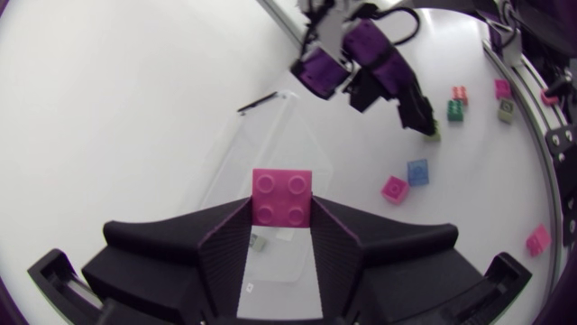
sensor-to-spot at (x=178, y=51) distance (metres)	0.68
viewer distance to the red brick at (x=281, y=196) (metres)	0.11
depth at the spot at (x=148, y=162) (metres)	0.56
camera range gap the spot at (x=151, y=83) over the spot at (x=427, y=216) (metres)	0.38
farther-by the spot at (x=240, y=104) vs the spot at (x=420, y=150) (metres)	0.60
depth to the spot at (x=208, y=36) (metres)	0.80
